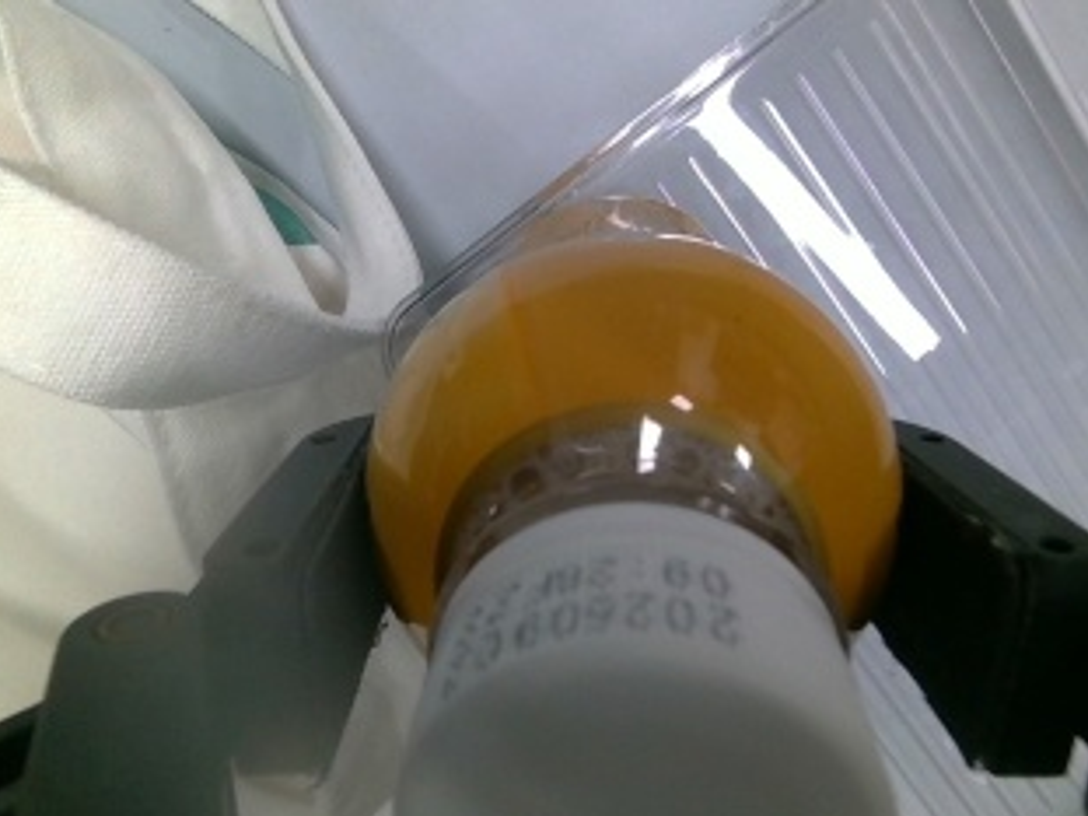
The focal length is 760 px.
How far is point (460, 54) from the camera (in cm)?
19.4
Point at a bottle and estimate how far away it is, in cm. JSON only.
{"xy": [634, 460], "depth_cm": 7.2}
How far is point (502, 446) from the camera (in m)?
0.078
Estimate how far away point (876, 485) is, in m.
0.084
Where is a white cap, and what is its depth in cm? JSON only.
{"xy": [645, 709], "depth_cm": 5.3}
